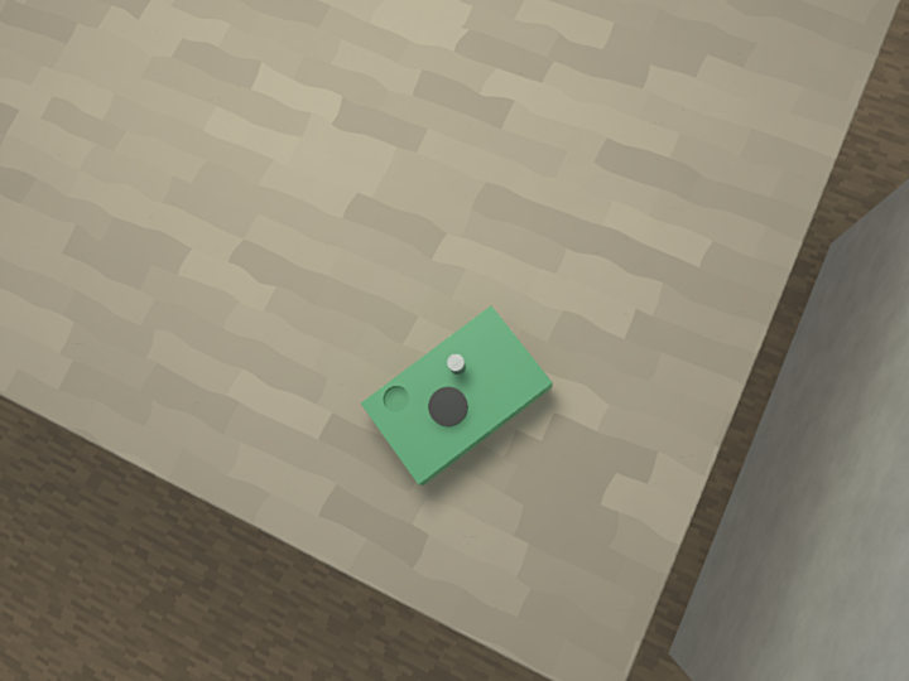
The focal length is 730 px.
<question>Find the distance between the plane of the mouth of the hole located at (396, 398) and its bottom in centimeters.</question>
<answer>around 0.8 cm</answer>
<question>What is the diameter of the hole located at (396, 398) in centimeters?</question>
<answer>around 2.9 cm</answer>
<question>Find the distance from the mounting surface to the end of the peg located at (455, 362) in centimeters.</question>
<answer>around 2.7 cm</answer>
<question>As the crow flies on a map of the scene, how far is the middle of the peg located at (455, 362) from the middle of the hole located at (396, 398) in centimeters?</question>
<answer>around 7.6 cm</answer>
